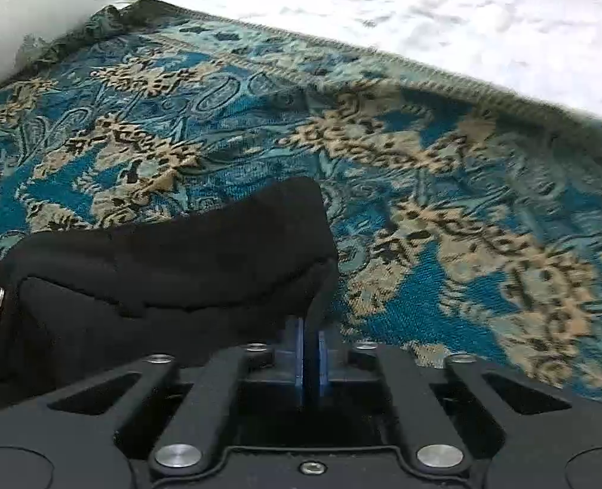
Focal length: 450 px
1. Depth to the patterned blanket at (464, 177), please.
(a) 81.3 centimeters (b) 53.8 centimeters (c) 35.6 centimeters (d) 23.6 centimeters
(d) 23.6 centimeters
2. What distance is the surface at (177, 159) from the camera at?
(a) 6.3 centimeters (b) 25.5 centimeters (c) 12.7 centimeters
(b) 25.5 centimeters
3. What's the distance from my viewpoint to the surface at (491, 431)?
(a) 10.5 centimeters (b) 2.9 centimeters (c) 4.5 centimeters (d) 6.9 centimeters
(d) 6.9 centimeters
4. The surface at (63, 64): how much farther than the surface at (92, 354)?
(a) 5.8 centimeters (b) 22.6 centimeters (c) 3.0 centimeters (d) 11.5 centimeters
(b) 22.6 centimeters
